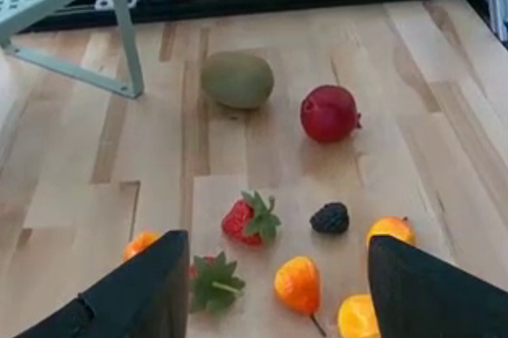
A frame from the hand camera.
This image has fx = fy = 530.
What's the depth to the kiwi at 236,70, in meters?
~0.468 m
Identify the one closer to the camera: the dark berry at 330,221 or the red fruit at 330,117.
The dark berry
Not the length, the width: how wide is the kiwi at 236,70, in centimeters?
~6.5 cm
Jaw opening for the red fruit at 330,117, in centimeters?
~4.6 cm
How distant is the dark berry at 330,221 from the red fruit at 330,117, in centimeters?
~9.8 cm
